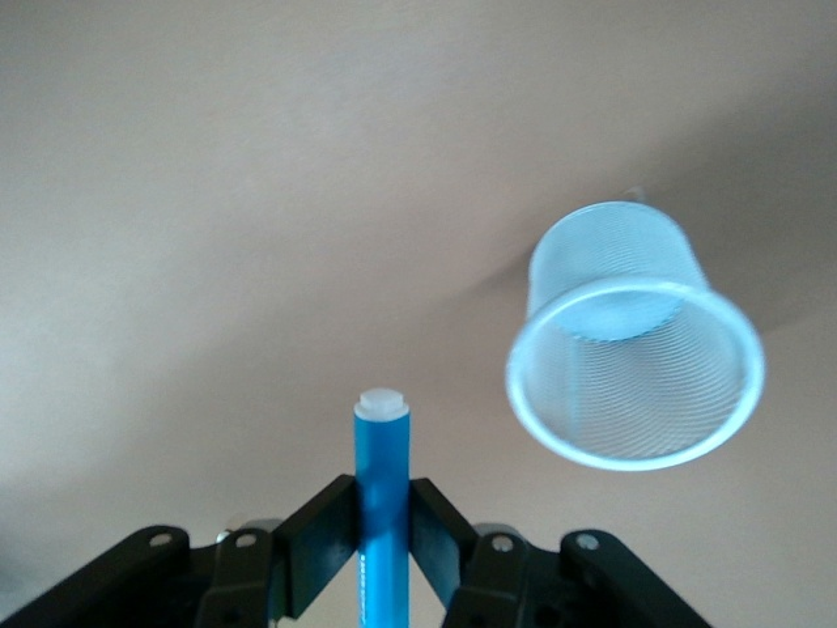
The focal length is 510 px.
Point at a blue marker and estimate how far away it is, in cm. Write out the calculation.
Location: (382, 509)
Edges: (360, 508), (408, 508)
Size in the image = 408 − 360 = 48 px
Actual size ≈ 1.4 cm
Depth = focal length × actual size / size in the image = 510 × 1.4 / 48 = 14.9 cm
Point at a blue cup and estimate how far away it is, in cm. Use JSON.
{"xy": [634, 372], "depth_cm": 25.7}
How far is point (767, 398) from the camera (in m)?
0.287
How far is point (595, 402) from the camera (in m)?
0.243
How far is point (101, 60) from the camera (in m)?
0.280
